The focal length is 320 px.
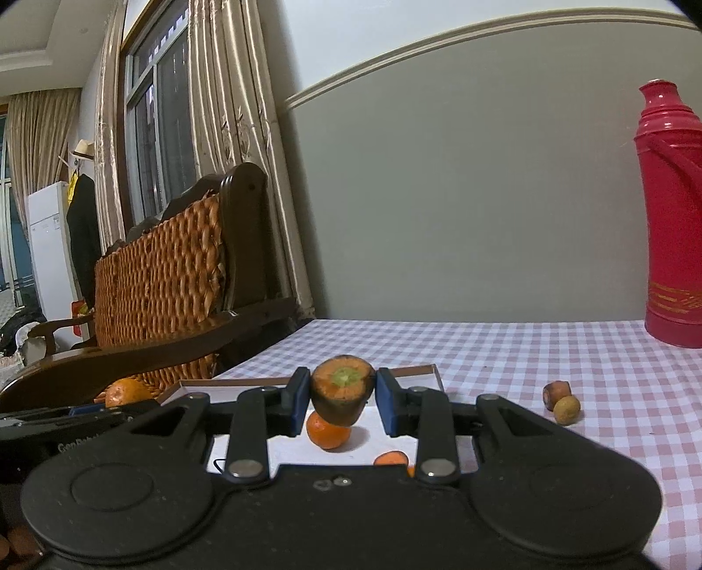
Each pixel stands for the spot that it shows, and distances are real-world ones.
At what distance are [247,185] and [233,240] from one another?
0.133 metres

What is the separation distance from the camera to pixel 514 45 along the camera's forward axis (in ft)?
1.280

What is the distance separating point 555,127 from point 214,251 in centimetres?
71.7

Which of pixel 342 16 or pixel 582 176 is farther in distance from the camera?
pixel 342 16

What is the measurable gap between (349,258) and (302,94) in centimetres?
41.7

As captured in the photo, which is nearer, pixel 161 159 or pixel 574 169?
pixel 574 169

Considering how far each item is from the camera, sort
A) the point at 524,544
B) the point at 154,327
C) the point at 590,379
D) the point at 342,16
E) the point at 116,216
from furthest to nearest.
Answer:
1. the point at 116,216
2. the point at 154,327
3. the point at 342,16
4. the point at 590,379
5. the point at 524,544

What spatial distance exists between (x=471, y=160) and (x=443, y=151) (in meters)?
0.057

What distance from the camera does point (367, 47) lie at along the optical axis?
1.861 feet

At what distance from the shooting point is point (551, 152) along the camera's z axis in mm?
422

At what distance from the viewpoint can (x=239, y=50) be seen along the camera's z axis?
0.659 m

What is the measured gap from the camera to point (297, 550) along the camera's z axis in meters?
0.037

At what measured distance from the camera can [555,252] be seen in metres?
0.464

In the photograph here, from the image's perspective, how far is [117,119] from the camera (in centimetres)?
148.6

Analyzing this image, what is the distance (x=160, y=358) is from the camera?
473mm

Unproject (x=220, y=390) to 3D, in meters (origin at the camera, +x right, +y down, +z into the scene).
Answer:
(-0.153, 0.118, 0.376)

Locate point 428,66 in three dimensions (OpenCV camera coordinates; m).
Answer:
(0.162, -0.439, 0.497)

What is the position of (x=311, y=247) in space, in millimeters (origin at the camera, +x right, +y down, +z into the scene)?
(-76, -118, 775)

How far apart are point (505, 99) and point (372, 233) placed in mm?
382

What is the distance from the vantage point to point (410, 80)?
20.76 inches

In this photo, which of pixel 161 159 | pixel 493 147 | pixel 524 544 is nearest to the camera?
pixel 524 544

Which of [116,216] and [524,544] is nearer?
[524,544]

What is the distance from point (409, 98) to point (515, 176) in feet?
0.827
